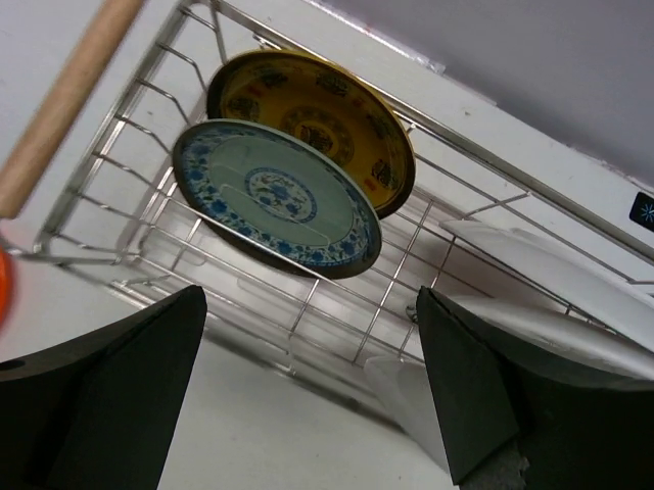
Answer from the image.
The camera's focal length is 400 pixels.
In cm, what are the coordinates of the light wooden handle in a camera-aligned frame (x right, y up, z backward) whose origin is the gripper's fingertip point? -12.6, 5.8, -2.7
